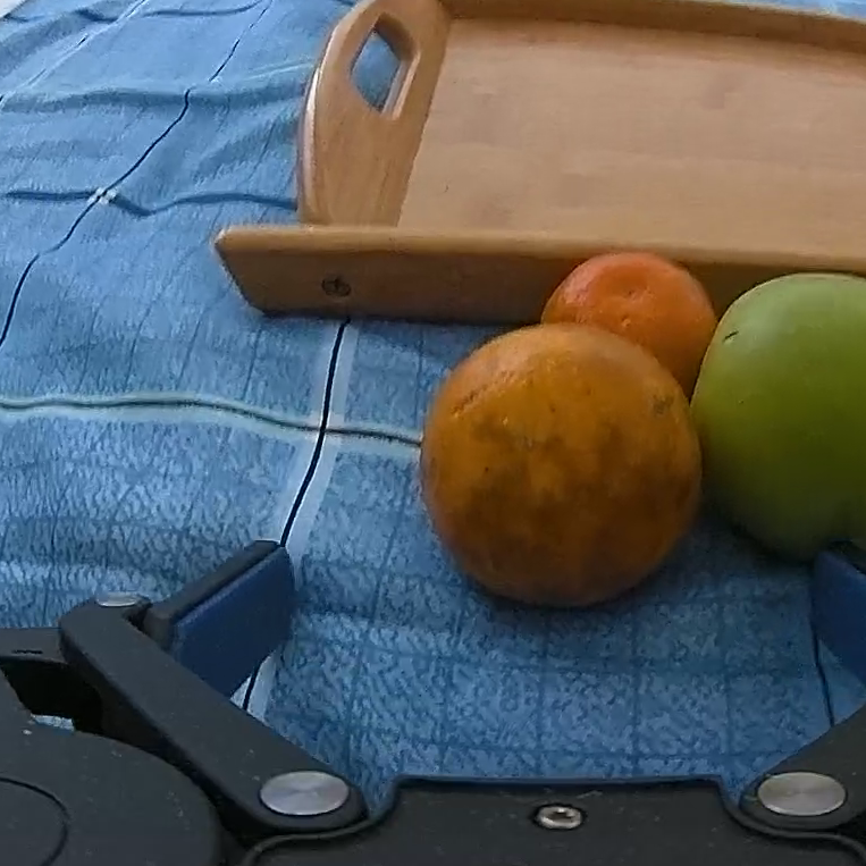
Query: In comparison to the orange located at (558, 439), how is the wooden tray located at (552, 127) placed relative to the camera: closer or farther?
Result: farther
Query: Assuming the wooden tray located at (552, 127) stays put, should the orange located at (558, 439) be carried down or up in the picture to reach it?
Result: up
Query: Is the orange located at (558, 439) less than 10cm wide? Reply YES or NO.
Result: YES
